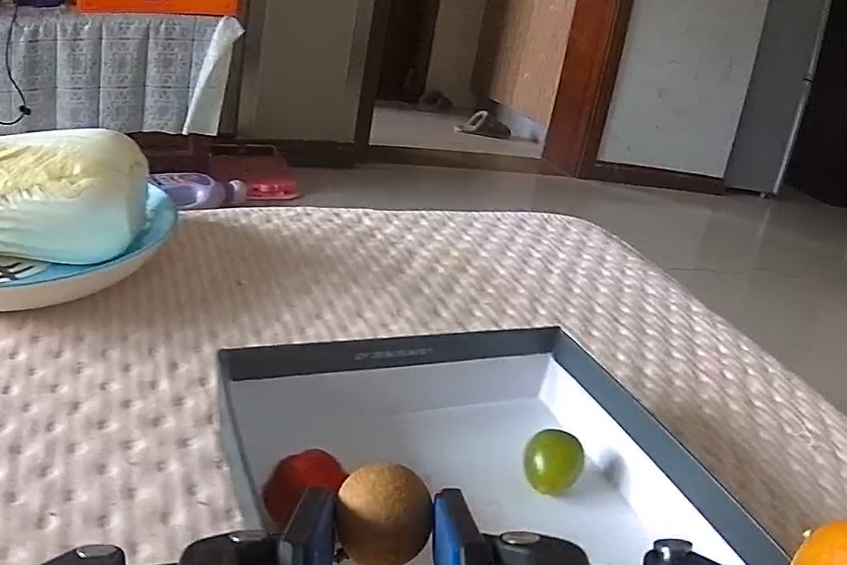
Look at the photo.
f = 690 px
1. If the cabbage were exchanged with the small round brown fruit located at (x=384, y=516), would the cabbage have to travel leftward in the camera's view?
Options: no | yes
no
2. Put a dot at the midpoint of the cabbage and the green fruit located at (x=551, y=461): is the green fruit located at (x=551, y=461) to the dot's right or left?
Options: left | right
right
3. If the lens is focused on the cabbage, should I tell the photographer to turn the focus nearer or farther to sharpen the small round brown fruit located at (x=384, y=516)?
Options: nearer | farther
nearer
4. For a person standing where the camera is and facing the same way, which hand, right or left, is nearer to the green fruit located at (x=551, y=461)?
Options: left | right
right
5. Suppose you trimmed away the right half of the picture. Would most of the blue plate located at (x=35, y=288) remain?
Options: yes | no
yes
